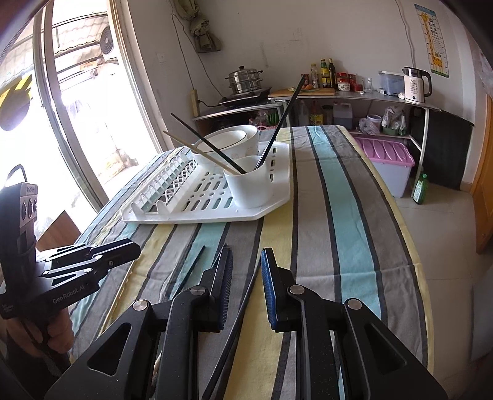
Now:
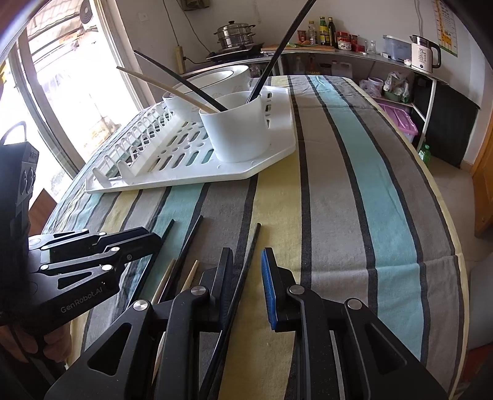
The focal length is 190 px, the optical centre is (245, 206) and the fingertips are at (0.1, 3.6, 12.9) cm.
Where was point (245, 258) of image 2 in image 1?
[253, 274]
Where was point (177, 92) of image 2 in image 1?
[201, 151]
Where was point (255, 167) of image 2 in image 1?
[262, 212]
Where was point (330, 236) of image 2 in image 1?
[310, 255]
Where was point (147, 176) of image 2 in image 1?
[181, 214]
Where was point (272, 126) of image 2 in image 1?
[274, 180]
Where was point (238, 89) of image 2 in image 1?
[250, 150]
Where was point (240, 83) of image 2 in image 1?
[251, 145]
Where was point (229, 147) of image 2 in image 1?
[244, 198]
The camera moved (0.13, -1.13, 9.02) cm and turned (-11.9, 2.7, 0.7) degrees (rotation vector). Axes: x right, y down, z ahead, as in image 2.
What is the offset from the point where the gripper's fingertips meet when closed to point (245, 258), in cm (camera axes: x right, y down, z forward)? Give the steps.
Match in image 1: (253, 274)
Lens distortion: too large to triangulate
Depth by eye ≈ 14.4 cm
Right of the camera ≈ 0.0 cm
Down from the camera ≈ 4.1 cm
Offset = (right, down, depth) - fingertips = (0.0, 4.1, 14.4) - (0.1, 3.6, 12.9) = (-0.1, 0.5, 1.5) cm
Is that point where the fingertips would close? maybe
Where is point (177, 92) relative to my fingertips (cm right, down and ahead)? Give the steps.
Match in image 1: (201, 151)
Lens distortion: too large to triangulate
Depth by eye ≈ 16.8 cm
Right of the camera ≈ -7.2 cm
Down from the camera ≈ -12.3 cm
Offset = (right, down, depth) - fingertips = (-7.2, -12.3, 16.8) - (0.1, 3.6, 12.9) = (-7.3, -15.9, 3.9) cm
Is that point where the fingertips would close? no
